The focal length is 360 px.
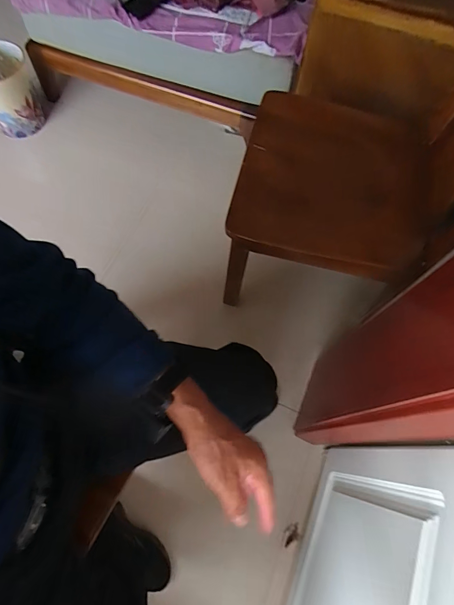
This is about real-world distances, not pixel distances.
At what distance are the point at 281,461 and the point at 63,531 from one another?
735 millimetres

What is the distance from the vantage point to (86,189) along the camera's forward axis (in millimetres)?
1816

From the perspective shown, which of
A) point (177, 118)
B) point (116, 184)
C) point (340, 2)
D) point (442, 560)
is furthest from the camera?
point (116, 184)

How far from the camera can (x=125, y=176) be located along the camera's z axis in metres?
1.720

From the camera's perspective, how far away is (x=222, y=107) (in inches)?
49.36

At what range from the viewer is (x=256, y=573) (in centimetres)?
90.1

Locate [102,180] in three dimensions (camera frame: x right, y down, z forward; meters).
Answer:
(-0.642, -0.625, 1.778)

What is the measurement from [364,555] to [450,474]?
1.470 feet

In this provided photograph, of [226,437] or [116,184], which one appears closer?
[226,437]

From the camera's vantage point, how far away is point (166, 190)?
5.661 ft

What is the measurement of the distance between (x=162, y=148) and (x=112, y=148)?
26.9 centimetres

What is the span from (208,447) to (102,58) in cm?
142.8

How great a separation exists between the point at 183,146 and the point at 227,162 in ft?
0.654

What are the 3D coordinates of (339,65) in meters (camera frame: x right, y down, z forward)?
(0.346, -0.733, 1.114)

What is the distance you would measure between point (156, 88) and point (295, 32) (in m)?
0.521

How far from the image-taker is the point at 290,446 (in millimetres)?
1040

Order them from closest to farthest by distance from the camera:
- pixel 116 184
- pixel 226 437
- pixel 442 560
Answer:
pixel 226 437
pixel 442 560
pixel 116 184

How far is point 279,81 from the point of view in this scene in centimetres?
110.8

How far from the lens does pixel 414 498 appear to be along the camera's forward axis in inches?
20.07

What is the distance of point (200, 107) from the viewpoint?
1.277 metres

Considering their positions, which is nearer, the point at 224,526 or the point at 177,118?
the point at 224,526

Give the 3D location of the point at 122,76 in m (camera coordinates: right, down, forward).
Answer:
(-0.389, -0.839, 1.284)

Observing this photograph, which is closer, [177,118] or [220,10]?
[220,10]
